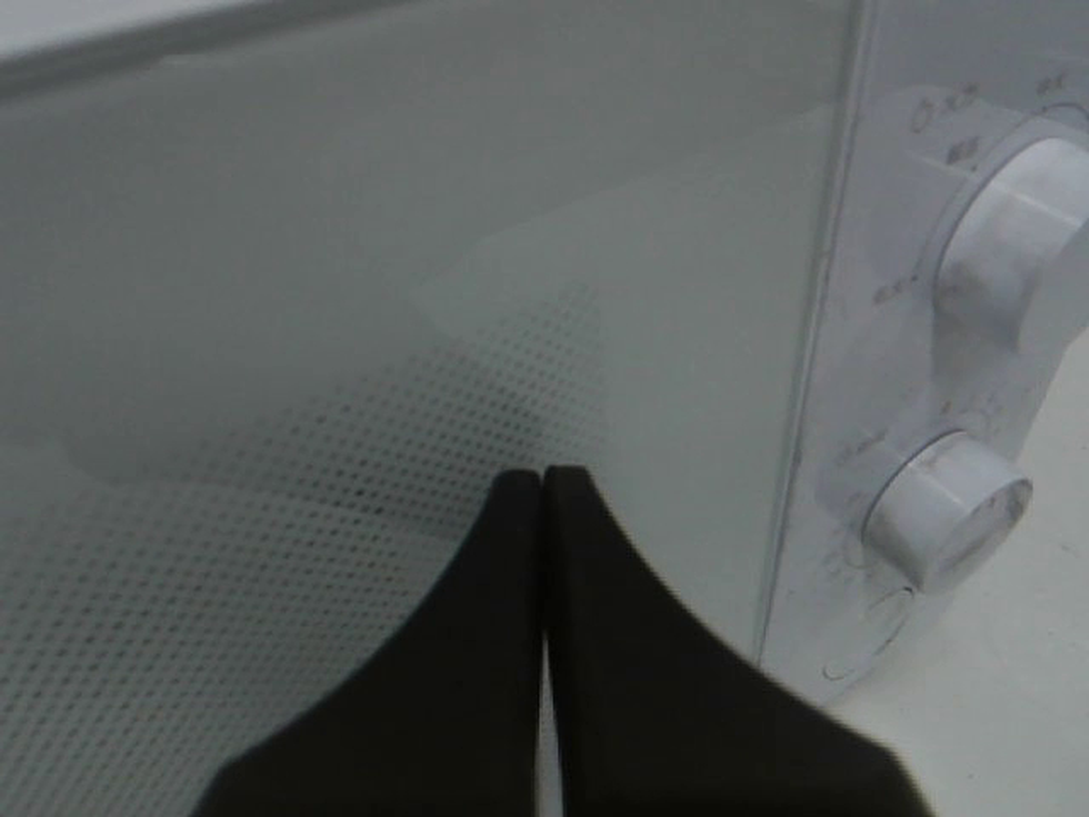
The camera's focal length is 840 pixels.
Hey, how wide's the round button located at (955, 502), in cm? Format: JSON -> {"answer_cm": 3.3}
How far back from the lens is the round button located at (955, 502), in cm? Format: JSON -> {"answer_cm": 18.2}
